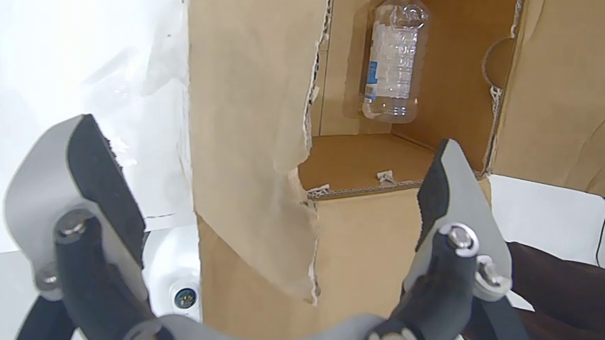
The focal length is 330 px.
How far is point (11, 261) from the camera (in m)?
0.91
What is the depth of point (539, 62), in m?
0.31
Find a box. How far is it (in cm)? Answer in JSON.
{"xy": [258, 0], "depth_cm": 14.5}
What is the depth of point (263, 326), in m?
0.24
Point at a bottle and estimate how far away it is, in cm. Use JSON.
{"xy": [394, 55], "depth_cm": 39.2}
